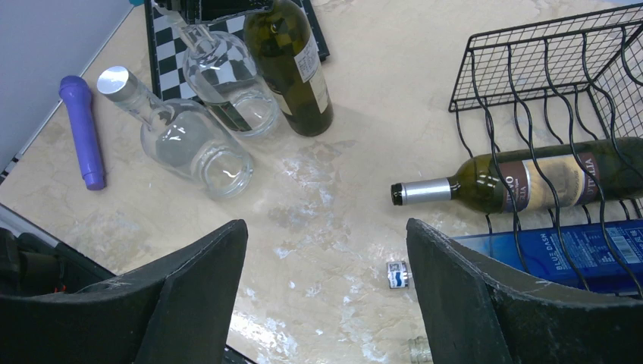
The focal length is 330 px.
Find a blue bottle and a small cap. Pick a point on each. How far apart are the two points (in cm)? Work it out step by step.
Blue bottle: pixel (577, 251), depth ≈ 33.6 cm
Small cap: pixel (398, 274), depth ≈ 37.0 cm
Gap in the image plane ≈ 18.1 cm
Depth gap = 37.0 − 33.6 = 3.4 cm
Straight-line distance = √(gap in the image plane² + depth gap²) = √(18.1² + 3.4²) = 18.4 cm
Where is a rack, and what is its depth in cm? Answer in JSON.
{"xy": [546, 68], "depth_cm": 39.5}
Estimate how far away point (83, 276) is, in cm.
49.9
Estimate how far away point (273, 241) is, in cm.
47.7
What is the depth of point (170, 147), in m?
0.380
